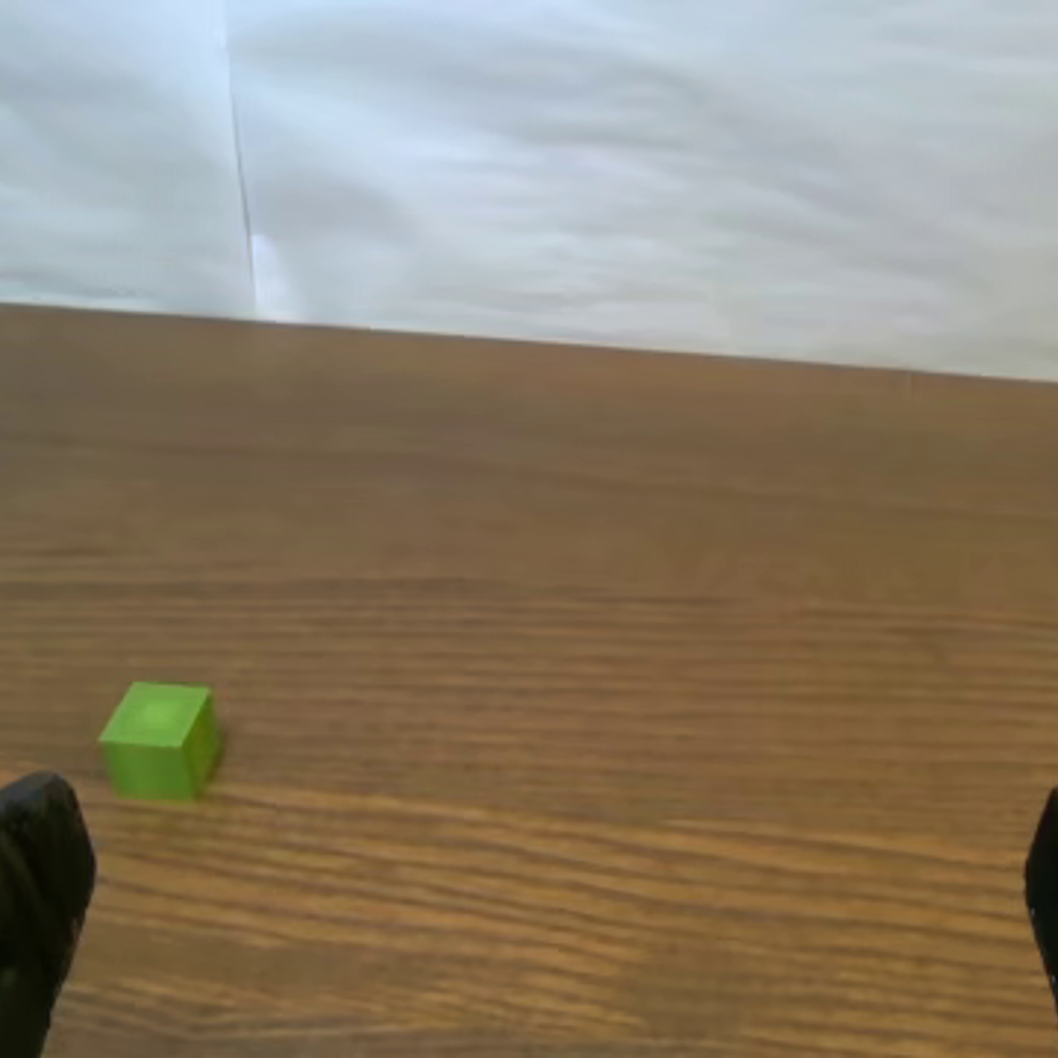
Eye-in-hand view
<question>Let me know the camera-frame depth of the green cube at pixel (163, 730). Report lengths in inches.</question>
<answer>12.0 inches from the camera.</answer>
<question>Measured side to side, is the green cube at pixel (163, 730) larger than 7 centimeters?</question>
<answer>No</answer>
